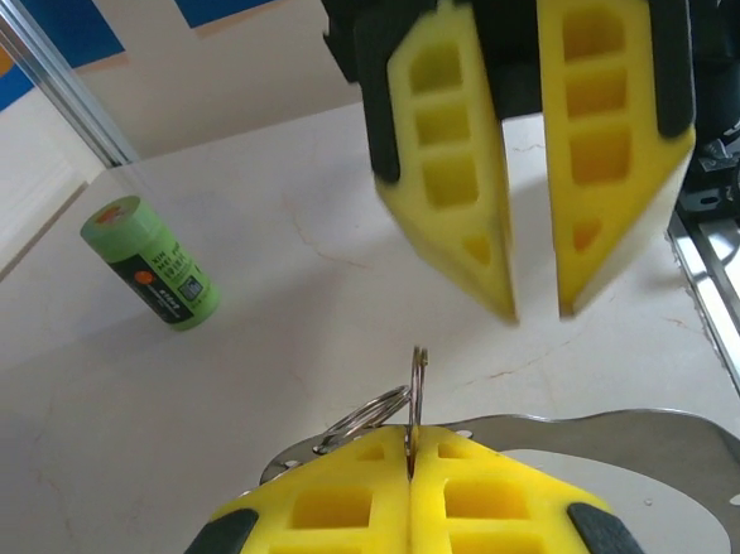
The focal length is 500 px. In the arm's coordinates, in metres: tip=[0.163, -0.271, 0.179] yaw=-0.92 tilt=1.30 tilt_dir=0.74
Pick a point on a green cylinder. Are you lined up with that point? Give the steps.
Green cylinder: at (128, 234)
Spot straight below the gripper: below the image
Error right in the image ≈ -0.231 m
Error up in the image ≈ 0.232 m
Image right, in the arm's axes = (cos(yaw), sin(yaw)) = (cos(-0.92), sin(-0.92)) = (0.606, -0.796)
Image up, in the arm's axes = (-sin(yaw), cos(yaw)) = (0.796, 0.606)
Move = error right × image right + error up × image up = -0.231 × (0.606, -0.796) + 0.232 × (0.796, 0.606) = (0.045, 0.324) m
Target = tip + move = (0.163, -0.271) + (0.045, 0.324) = (0.208, 0.053) m
Length of the move = √(0.045² + 0.324²) = 0.327 m
Lined up (within 0.02 m)? 0.327 ≥ 0.02, so no
